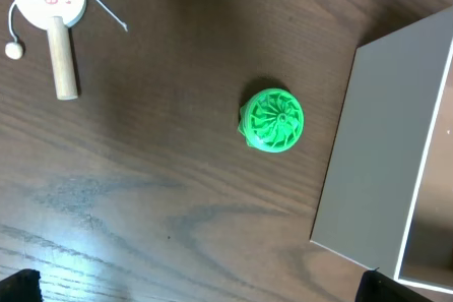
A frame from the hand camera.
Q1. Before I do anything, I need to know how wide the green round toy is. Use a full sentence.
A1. The real-world width of the green round toy is close to 5.3 centimeters.

